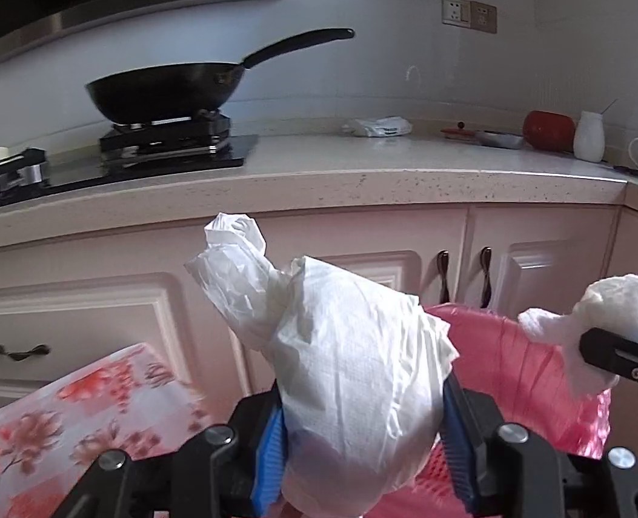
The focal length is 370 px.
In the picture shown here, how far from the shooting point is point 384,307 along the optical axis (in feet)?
0.360

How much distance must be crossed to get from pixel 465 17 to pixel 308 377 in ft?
3.602

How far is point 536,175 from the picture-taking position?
0.397 m

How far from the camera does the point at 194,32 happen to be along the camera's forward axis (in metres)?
0.783

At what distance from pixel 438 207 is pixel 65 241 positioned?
0.457m

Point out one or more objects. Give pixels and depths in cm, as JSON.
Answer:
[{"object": "crumpled white bag", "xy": [350, 370], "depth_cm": 9.6}]

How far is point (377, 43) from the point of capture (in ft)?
2.789

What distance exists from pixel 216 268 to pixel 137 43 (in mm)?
954

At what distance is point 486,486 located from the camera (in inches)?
2.36

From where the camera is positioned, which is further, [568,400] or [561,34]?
[561,34]

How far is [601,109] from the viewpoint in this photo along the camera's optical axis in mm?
658

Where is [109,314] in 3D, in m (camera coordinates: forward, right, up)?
(0.430, -0.276, -0.068)

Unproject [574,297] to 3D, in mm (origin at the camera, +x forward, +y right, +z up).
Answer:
(522, 429, -62)

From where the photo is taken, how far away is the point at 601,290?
0.145 metres

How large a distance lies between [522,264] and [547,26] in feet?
2.748

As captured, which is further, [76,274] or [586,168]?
[586,168]

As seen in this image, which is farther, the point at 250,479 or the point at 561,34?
the point at 561,34

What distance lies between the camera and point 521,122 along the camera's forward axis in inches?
37.88
